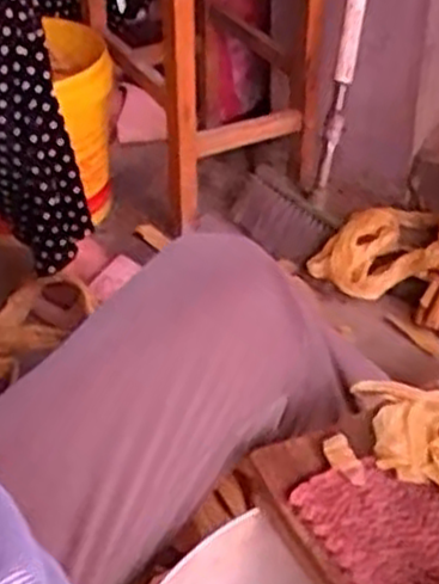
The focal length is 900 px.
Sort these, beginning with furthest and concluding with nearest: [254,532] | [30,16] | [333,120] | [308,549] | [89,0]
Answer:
[89,0] > [333,120] > [30,16] > [254,532] > [308,549]

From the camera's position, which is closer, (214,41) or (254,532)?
(254,532)

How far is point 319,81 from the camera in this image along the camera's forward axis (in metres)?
1.14

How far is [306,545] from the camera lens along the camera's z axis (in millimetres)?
493

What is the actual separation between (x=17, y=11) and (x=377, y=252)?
53.5 centimetres

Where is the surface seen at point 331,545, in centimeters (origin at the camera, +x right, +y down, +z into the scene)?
(6.0, 13.5, 48.3)

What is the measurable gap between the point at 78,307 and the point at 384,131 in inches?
19.72

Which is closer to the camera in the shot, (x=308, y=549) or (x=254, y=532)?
(x=308, y=549)

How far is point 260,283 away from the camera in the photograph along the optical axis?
564mm

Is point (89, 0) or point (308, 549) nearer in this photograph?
point (308, 549)

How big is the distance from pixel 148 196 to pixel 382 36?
1.295 ft

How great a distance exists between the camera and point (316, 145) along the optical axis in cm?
119.4

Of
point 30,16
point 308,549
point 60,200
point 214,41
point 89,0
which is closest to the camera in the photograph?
point 308,549

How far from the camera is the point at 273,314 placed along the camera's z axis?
0.57 metres

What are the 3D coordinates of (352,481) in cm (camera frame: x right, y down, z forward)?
(7.6, 10.8, 51.4)

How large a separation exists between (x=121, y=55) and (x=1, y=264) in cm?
33.5

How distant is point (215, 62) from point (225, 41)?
37mm

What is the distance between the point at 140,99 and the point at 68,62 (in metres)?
0.27

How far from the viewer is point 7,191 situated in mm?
957

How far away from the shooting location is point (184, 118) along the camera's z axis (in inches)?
44.11

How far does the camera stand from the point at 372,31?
1186 mm

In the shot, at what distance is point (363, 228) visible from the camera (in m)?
1.13

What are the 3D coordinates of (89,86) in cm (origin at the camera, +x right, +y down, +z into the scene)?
(-17.8, -28.2, 122.3)
